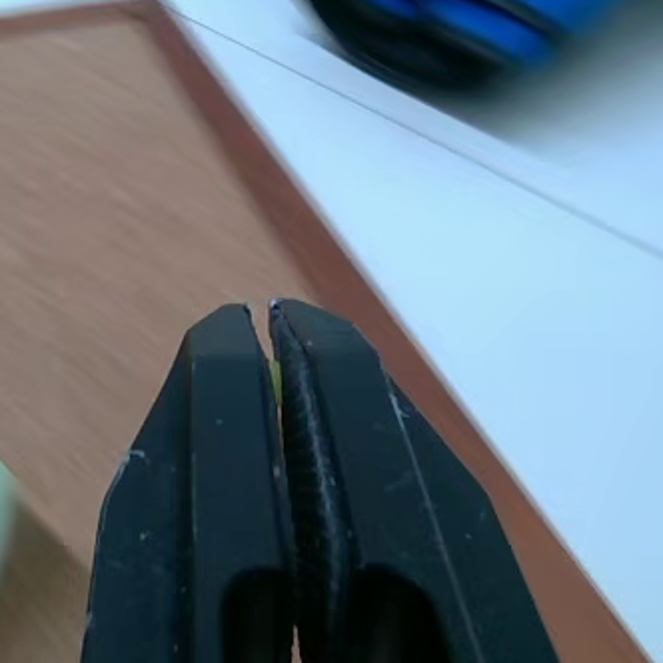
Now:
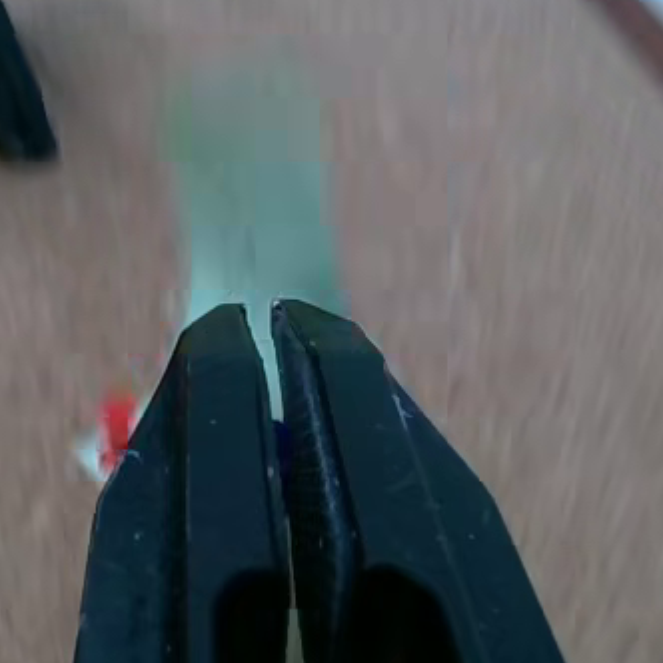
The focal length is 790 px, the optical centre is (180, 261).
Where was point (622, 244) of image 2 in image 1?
[193, 326]
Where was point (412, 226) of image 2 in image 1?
[25, 346]
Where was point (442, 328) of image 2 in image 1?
[45, 434]
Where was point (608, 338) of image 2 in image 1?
hidden
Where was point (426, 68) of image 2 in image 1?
[47, 192]
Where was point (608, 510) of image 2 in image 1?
hidden
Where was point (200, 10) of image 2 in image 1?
out of view
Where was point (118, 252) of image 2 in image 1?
out of view
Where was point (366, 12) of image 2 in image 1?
out of view
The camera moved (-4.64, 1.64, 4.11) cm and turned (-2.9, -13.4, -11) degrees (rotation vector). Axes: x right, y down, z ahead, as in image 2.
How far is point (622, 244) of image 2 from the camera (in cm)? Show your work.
Same point in image 1: (193, 326)
Lens distortion: small
Without the rotation = (193, 326) rotated by (2.9, 13.4, 11) degrees = (371, 307)
Shift in x = 371 - 622 = -251 px
Pixels from centre = 371 - 180 = 191 px
Depth = (focal length × move right - pixels from centre × move ahead) / shift = (790 × (-4.64) - 191 × 4.11) / (-251) = (-3665.6 - 785.01) / (-251) = -4450.61 / (-251) = 17.7 cm
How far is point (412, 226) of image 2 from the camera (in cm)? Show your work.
Same point in image 1: (25, 346)
Lens distortion: small
Without the rotation = (25, 346) rotated by (2.9, 13.4, 11) degrees = (202, 292)
Shift in x = 202 - 412 = -210 px
Pixels from centre = 202 - 180 = 22 px
Depth = (focal length × move right - pixels from centre × move ahead) / shift = (790 × (-4.64) - 22 × 4.11) / (-210) = (-3665.6 - 90.42) / (-210) = -3756.02 / (-210) = 17.9 cm
